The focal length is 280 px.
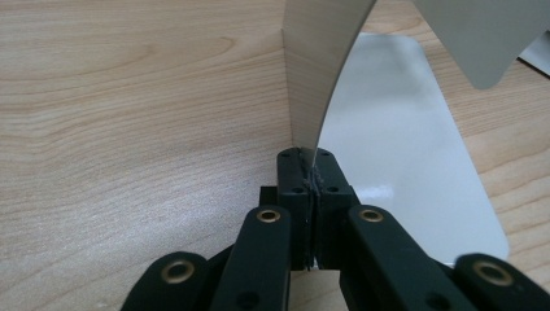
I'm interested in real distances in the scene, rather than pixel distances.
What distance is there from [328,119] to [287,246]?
0.087m

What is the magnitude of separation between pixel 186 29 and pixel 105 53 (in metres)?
0.044

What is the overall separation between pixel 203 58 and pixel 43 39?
0.078 metres

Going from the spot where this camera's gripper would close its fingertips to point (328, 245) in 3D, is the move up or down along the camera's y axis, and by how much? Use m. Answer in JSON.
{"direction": "down", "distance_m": 0.017}

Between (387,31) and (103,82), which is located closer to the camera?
(103,82)

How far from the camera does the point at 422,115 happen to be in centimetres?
14.5

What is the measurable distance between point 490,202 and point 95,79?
187mm

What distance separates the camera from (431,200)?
119mm

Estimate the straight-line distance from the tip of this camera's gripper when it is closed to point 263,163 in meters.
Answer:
0.016

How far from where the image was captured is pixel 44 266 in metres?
0.089

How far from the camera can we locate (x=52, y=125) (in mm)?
115

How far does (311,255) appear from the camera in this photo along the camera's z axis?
80mm

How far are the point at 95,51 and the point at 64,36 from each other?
19 mm

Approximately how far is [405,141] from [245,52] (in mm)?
94

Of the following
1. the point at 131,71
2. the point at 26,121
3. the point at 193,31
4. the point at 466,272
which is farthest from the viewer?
the point at 193,31

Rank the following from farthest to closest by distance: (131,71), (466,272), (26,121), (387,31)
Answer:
1. (387,31)
2. (131,71)
3. (26,121)
4. (466,272)

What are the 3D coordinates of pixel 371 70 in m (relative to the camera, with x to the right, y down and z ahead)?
(0.054, -0.048, 0.158)

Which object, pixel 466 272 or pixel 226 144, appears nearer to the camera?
pixel 466 272

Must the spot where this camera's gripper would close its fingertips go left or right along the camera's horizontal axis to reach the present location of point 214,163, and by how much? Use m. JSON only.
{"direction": "left", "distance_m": 0.034}

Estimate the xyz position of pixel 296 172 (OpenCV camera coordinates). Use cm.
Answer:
(0.7, 0.5, 8.7)

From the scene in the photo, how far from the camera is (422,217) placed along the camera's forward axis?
4.52 inches

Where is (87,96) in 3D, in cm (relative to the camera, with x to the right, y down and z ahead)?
(-8.3, -2.6, 12.4)

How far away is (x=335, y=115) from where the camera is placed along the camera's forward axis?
137 mm

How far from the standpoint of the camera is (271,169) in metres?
0.117

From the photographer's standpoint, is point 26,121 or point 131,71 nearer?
point 26,121

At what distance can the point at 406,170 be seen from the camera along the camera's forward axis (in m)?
0.126

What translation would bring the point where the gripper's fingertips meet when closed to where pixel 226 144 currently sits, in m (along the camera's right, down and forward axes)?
(-0.031, -0.012, 0.007)
